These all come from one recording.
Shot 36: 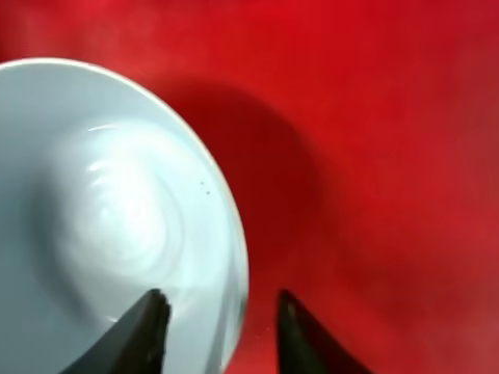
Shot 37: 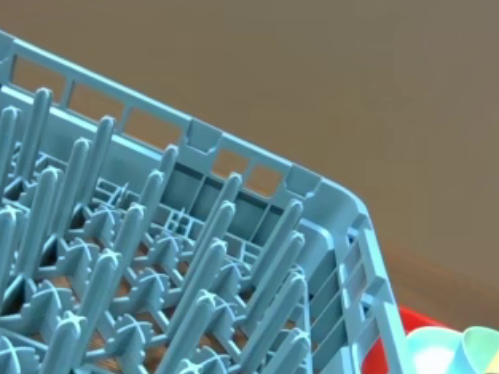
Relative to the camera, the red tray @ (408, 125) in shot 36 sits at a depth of 127 mm.
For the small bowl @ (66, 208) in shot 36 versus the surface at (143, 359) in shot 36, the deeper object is the small bowl @ (66, 208) in shot 36.
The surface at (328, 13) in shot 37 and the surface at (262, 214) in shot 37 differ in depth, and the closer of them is the surface at (262, 214) in shot 37.
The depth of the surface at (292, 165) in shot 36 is 132 mm.
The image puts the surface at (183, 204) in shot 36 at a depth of 137 mm.
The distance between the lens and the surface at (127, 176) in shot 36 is 138 mm.
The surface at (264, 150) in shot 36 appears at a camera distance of 132 mm.
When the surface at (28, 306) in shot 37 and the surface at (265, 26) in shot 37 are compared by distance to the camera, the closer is the surface at (28, 306) in shot 37.
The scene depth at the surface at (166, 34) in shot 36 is 130 mm.
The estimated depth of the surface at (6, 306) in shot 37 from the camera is 301 mm.
